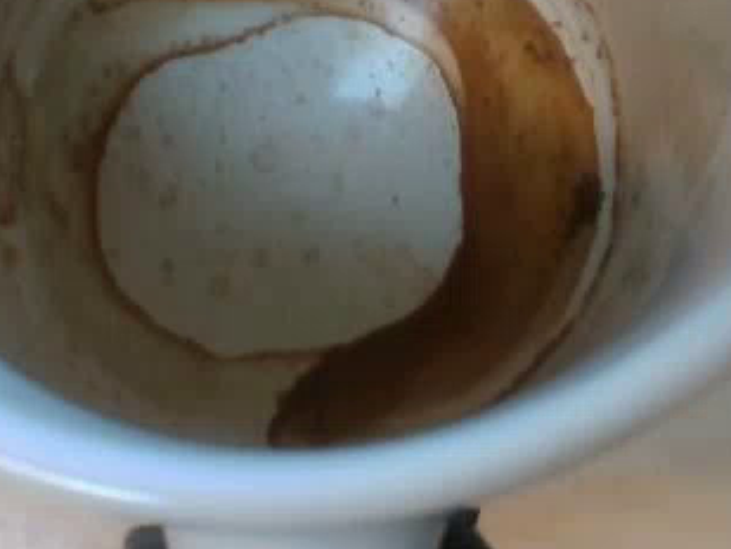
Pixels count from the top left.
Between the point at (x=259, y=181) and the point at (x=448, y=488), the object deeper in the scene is the point at (x=259, y=181).
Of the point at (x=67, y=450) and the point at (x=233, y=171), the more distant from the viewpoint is the point at (x=233, y=171).
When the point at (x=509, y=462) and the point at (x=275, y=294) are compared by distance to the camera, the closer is the point at (x=509, y=462).
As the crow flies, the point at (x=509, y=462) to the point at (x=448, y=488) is 0.4 centimetres.
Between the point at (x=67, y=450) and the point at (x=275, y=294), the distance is 9.1 centimetres.
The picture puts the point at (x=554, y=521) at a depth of 26.3 centimetres.
